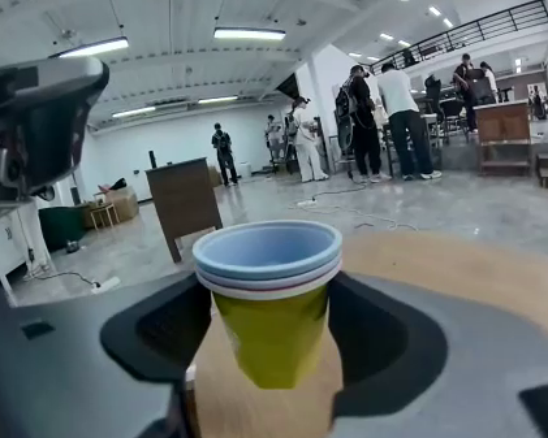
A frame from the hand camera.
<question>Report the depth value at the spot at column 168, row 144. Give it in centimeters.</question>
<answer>The depth is 473.5 centimeters.</answer>
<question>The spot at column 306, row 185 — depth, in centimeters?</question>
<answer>Approximately 332.3 centimeters.</answer>
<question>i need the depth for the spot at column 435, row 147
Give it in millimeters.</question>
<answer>Close to 2245 millimeters.</answer>
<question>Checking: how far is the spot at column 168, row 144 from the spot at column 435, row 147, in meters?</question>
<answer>My estimate is 5.970 meters.</answer>
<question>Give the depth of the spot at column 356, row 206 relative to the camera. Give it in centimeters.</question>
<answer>The camera is 188.5 centimeters from the spot at column 356, row 206.</answer>
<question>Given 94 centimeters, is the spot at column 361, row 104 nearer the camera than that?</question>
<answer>No.</answer>
